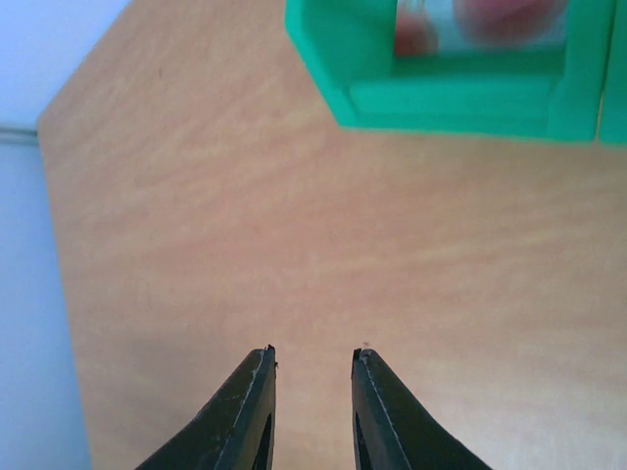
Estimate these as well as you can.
The camera depth at the surface at [25, 277] is 67.5 cm.
Going straight from the surface at [502, 273] to the surface at [361, 404] covers 14.6 cm.
From the camera, the surface at [129, 400] is more distant than the surface at [502, 273] by 31.8 cm.
The surface at [140, 387] lies at roughly 49.0 cm from the camera.
